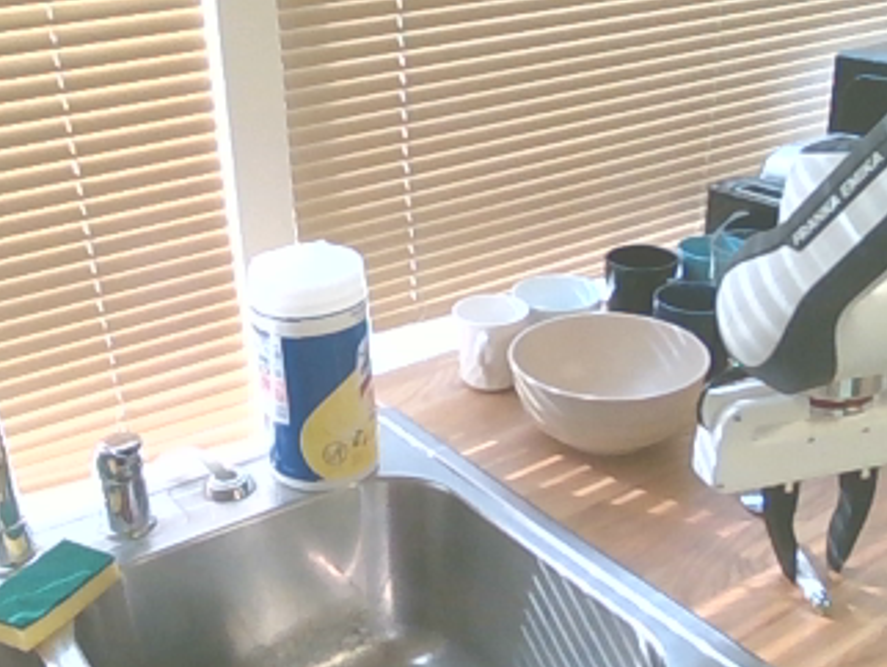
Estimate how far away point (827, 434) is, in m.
0.81
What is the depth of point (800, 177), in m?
0.74
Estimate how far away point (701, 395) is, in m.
0.79
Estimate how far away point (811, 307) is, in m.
0.61
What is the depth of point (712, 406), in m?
0.80
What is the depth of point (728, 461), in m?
0.80
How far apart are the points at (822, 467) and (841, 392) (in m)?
0.08
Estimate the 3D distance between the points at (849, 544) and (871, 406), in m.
0.12
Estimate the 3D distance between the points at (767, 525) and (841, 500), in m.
0.06
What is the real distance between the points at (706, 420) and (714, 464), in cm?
3.3
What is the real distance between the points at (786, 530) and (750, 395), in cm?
12.5
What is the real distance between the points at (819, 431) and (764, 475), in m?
0.05
